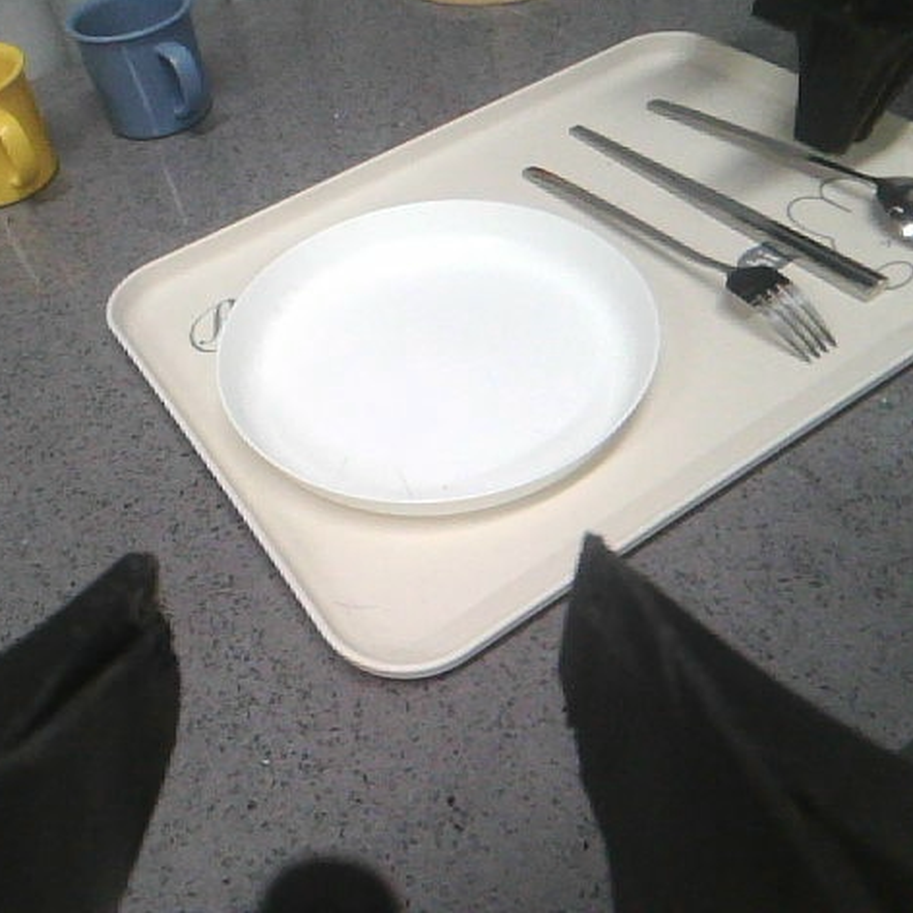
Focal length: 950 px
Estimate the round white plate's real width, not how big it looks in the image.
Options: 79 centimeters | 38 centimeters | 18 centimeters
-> 18 centimeters
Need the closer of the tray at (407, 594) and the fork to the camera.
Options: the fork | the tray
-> the tray
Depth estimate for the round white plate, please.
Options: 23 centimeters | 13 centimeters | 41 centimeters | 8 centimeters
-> 41 centimeters
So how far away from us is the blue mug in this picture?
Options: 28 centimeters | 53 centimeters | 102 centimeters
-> 53 centimeters
